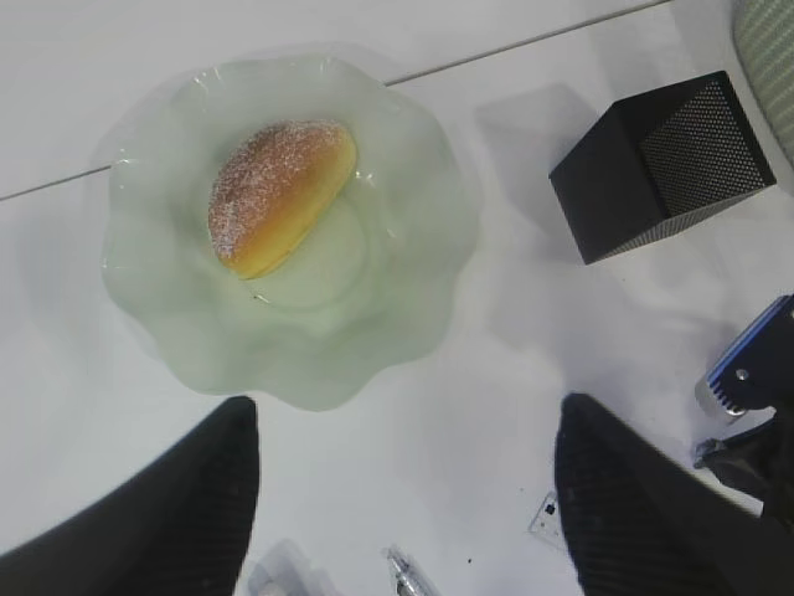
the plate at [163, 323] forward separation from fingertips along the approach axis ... 8 in
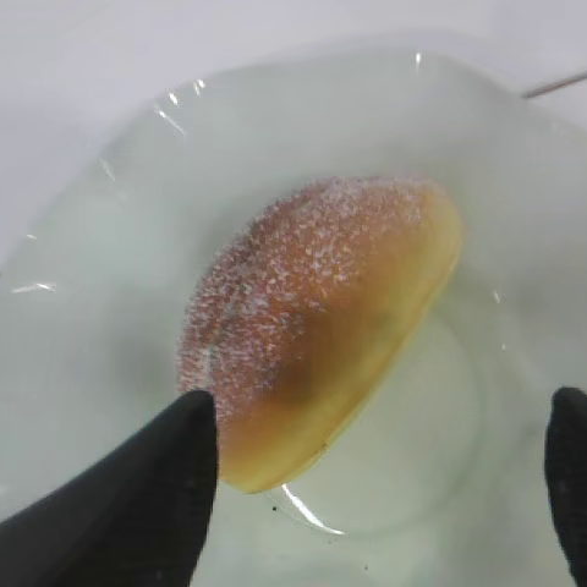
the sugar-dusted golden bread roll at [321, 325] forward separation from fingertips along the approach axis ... 2 in
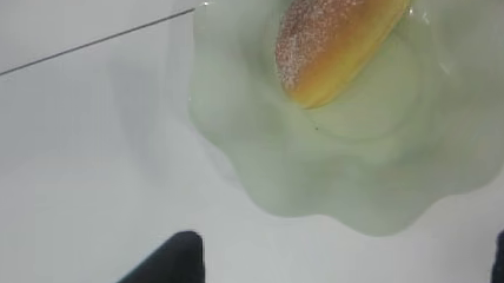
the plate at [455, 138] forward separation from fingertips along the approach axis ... 10 in
